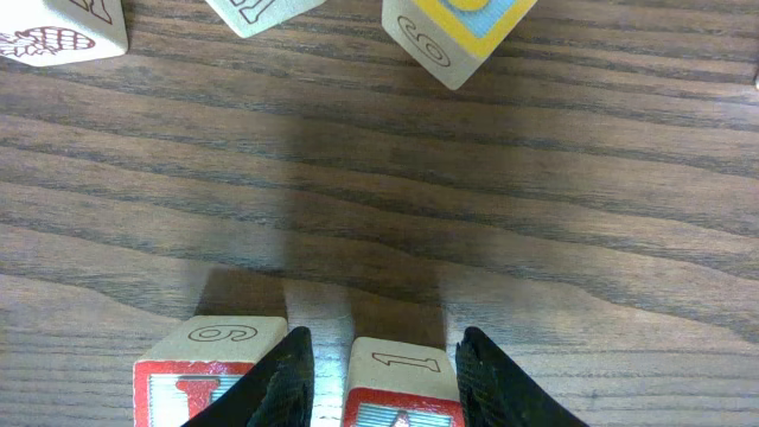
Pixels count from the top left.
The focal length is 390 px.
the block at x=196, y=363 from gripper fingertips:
42mm.
